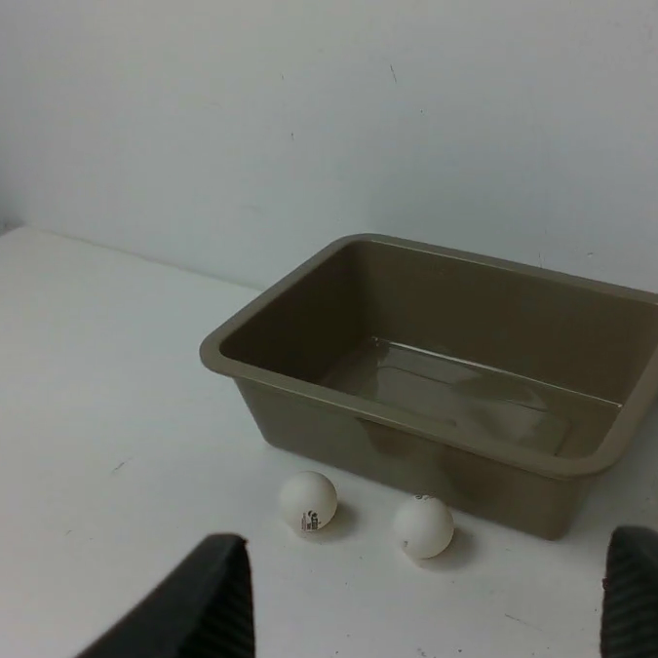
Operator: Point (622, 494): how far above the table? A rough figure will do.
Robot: Its height is 0 cm.
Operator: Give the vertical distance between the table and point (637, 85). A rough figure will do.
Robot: It's 25 cm up.
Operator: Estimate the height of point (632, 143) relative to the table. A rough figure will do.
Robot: Its height is 20 cm.
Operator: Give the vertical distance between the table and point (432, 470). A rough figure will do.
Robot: It's 4 cm up.
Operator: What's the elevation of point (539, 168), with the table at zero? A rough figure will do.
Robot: Its height is 17 cm.
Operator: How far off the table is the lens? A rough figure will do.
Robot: The camera is at 42 cm.
